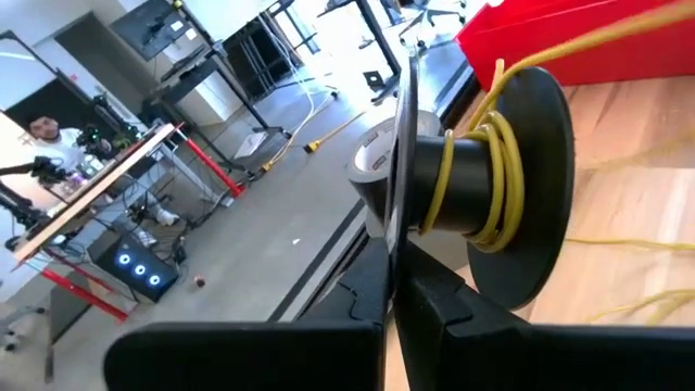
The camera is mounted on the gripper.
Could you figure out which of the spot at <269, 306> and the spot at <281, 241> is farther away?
the spot at <281, 241>
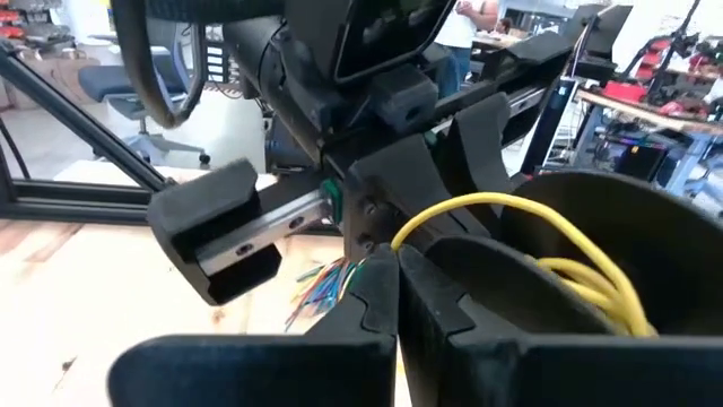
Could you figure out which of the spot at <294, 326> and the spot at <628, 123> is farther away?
the spot at <628, 123>
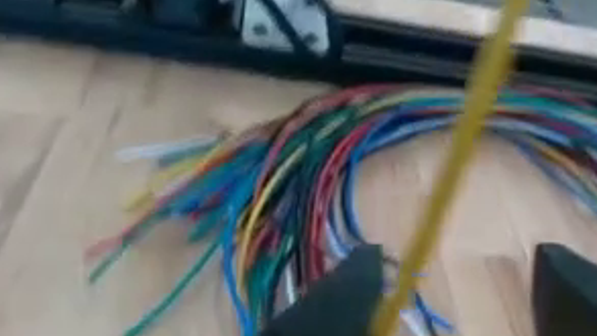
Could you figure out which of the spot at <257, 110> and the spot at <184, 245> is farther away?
the spot at <257, 110>
